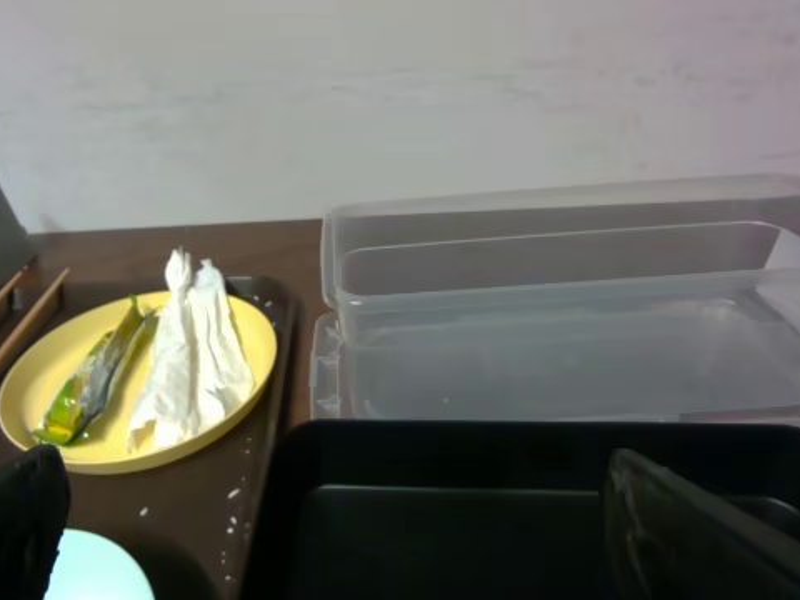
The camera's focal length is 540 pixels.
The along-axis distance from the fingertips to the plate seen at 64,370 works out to 25.6 cm.
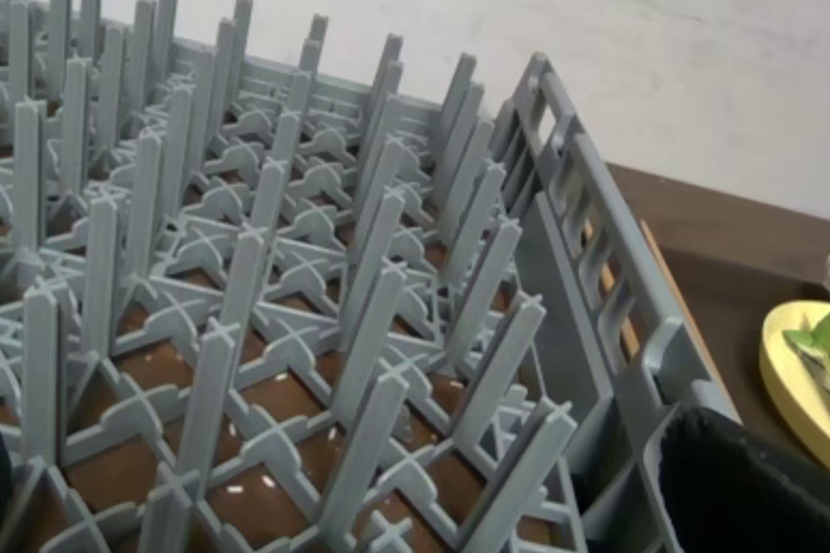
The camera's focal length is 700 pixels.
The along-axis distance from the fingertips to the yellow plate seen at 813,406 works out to 21.6 cm.
